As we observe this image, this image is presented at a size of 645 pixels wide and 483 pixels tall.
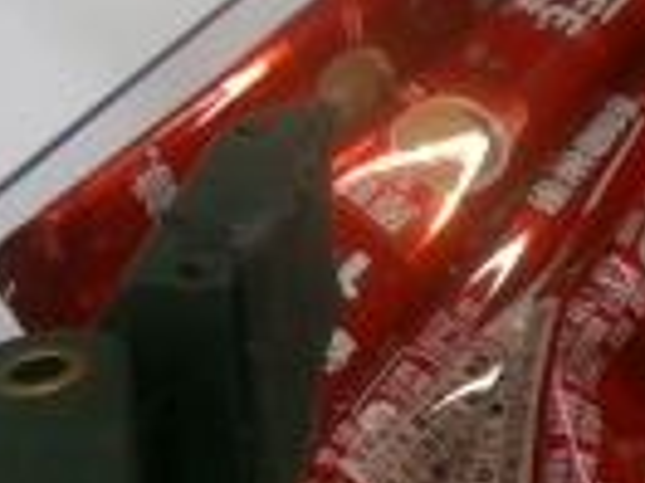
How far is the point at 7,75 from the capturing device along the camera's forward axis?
22.5cm

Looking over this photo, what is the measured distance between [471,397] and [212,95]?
0.05 meters

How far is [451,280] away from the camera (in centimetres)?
13.6

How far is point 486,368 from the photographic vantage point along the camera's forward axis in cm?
12.4

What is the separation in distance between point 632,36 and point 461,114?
3.0cm

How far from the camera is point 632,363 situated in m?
0.11

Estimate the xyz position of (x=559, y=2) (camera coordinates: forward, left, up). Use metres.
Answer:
(0.151, -0.035, 0.035)

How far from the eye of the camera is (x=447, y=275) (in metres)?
0.14

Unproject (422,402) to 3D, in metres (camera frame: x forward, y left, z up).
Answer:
(0.124, -0.012, -0.018)

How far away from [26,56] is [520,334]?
0.14 meters

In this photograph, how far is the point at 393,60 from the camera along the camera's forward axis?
0.15m

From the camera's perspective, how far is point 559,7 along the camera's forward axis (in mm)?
150

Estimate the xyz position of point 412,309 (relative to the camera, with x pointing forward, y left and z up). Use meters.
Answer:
(0.135, -0.012, -0.008)

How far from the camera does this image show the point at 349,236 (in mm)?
135

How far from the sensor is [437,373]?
0.13 metres
